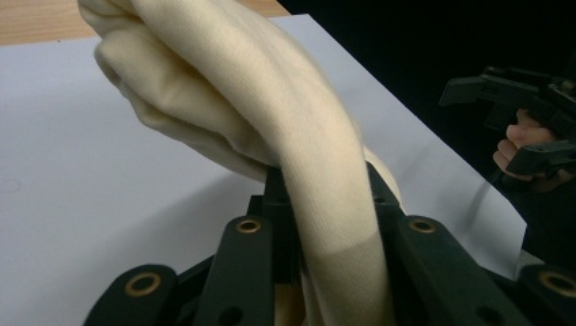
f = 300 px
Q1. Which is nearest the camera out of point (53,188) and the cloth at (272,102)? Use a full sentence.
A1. Of point (53,188) and the cloth at (272,102), the one in front from the camera's view is the cloth at (272,102).

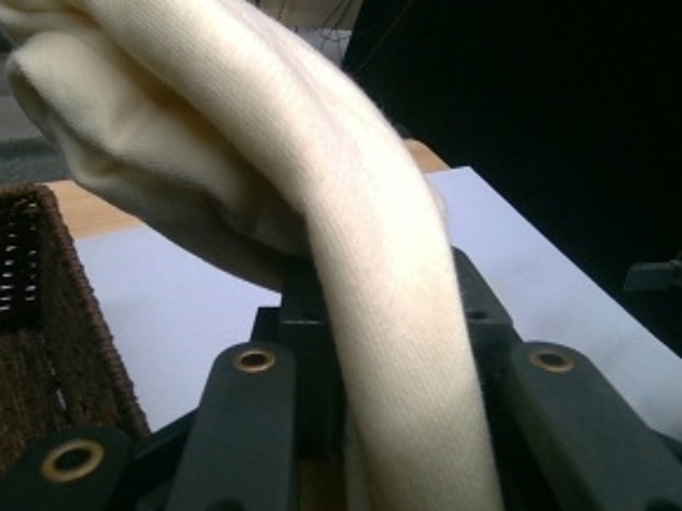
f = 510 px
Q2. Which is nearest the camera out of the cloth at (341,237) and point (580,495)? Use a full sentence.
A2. Of the cloth at (341,237) and point (580,495), the one in front from the camera's view is point (580,495).

